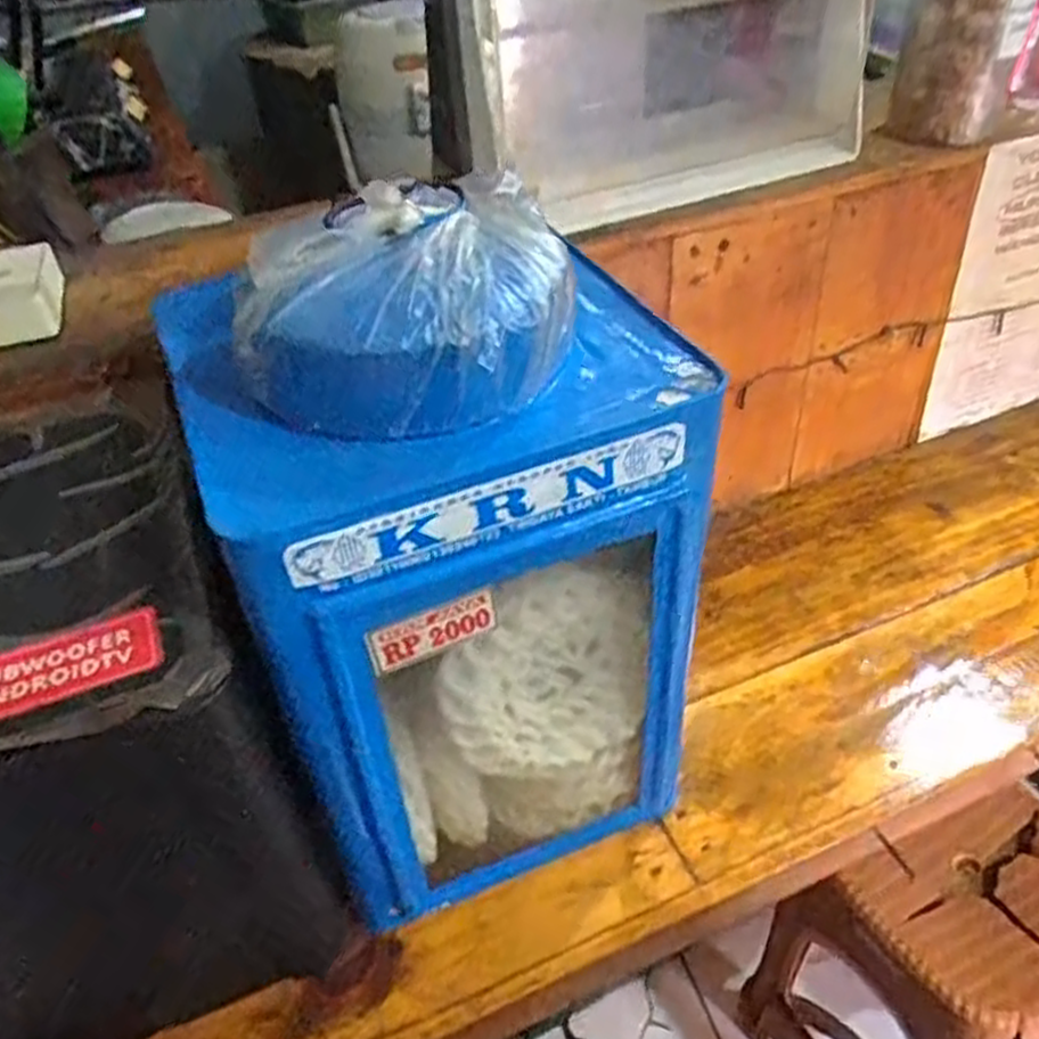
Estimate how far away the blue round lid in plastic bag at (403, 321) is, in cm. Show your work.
Endpoints: (234, 304), (575, 304)
Real size ≈ 15.5 cm
Apparent size = 575 − 234 = 341 px
Focal length ≈ 880 px
Depth = focal length × real size / apparent size = 880 × 15.5 / 341 = 40.0 cm
